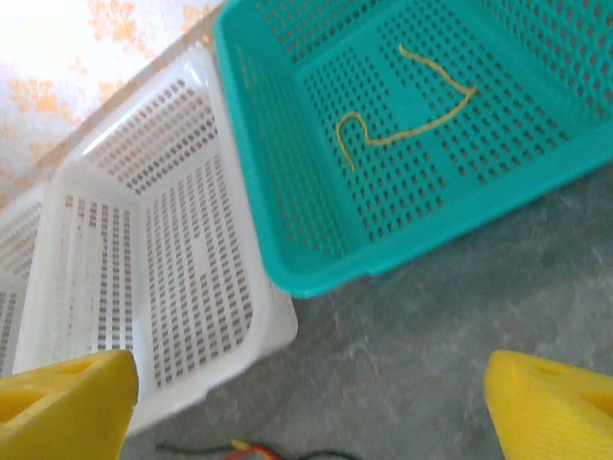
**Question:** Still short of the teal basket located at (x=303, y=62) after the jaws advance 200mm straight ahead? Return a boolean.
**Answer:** True

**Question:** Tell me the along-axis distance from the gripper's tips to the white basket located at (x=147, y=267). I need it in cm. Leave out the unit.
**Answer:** 32.4

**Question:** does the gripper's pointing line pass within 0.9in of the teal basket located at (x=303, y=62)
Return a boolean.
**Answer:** False

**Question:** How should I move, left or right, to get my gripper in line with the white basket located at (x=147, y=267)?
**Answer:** left

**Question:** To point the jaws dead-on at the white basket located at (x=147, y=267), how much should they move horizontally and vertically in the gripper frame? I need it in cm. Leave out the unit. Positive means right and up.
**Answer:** -20.1, -17.5

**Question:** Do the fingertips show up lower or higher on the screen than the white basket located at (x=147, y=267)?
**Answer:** Lower

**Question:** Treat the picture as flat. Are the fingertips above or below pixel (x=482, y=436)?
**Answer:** Above

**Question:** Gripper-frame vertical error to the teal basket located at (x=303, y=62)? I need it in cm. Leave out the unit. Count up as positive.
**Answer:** 5.4

